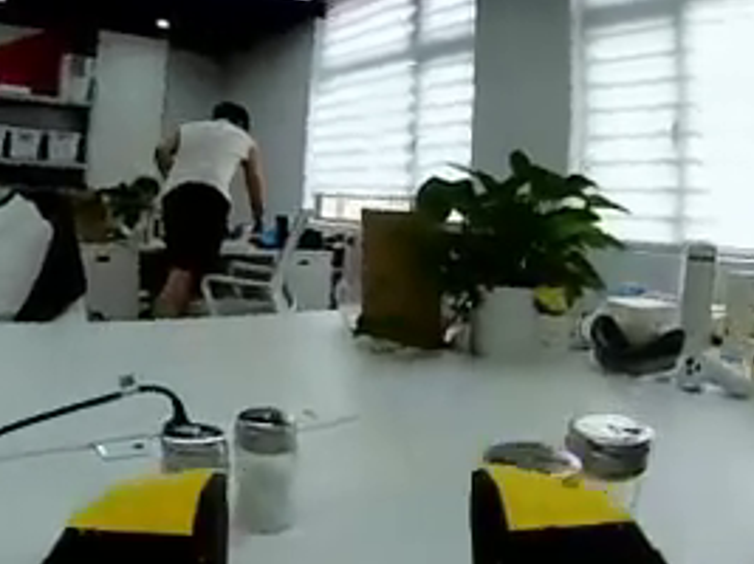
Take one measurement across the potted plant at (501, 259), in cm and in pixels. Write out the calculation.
Actual size ≈ 30.4 cm
Endpoints: (438, 280), (602, 227)
Apparent size = √((602 − 438)² + (280 − 227)²) = 172 px
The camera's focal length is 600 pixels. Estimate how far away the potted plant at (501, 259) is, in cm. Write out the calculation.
Distance = focal length × actual size / apparent size = 600 × 30.4 / 172 = 106.0 cm
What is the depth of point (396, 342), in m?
1.09
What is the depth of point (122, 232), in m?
2.97
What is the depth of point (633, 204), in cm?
245.3
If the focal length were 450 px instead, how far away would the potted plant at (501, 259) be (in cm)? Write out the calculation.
Distance = focal length × actual size / apparent size = 450 × 30.4 / 172 = 79.5 cm
